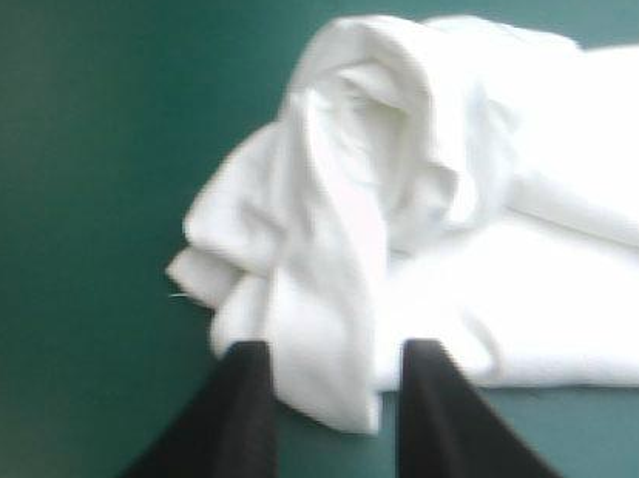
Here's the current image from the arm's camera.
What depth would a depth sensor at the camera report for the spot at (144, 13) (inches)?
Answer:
around 13.0 in
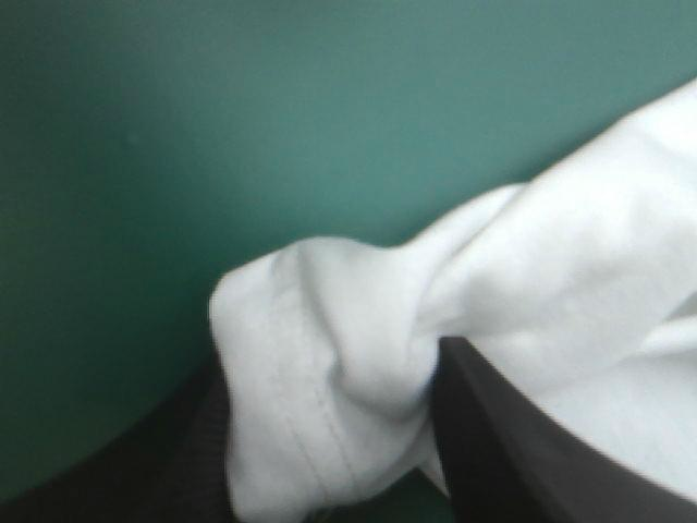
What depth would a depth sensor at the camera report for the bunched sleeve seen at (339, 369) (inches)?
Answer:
around 4.3 in
